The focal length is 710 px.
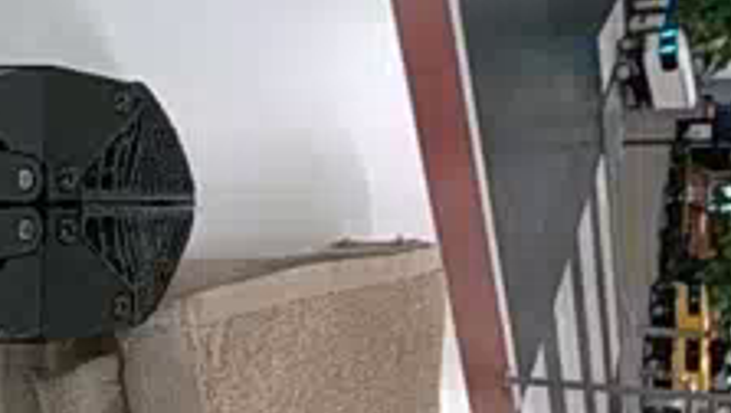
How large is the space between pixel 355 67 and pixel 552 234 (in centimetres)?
440.0

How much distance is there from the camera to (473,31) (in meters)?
3.23

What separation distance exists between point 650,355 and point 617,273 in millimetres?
1631

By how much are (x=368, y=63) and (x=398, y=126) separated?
0.145 ft

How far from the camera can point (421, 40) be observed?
8.820 feet

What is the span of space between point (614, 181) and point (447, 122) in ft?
13.89

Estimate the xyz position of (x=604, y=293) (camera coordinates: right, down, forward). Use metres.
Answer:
(2.121, 0.769, 6.117)

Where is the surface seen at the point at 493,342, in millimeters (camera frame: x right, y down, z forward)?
(643, 679, 3506)

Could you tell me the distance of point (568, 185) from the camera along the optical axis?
5.04 meters

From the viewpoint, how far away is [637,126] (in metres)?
7.07

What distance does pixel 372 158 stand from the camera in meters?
0.36

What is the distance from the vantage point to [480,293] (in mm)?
3350

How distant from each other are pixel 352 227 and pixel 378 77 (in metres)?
0.08

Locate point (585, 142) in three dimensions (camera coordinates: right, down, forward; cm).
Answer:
(179.6, -52.2, 565.4)

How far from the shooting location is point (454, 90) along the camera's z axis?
3004 millimetres

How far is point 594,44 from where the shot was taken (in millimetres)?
6123

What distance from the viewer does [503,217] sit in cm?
366.6

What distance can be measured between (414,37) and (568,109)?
9.106 feet
